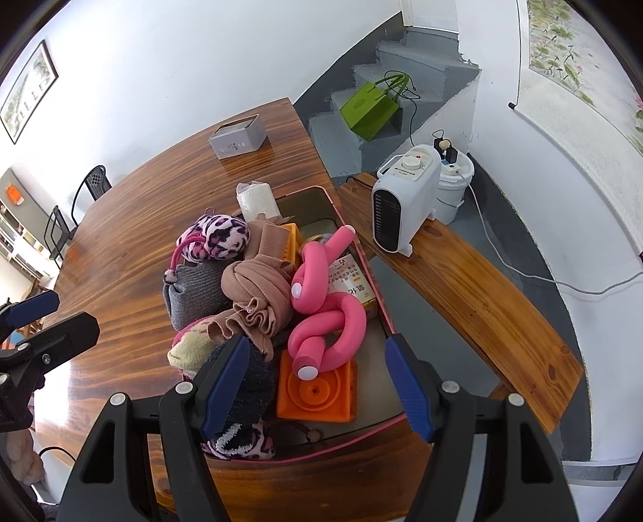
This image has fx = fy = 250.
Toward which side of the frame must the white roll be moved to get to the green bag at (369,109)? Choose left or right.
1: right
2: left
1

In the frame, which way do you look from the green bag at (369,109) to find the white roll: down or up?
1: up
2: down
2

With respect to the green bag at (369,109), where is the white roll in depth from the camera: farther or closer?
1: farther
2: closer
2

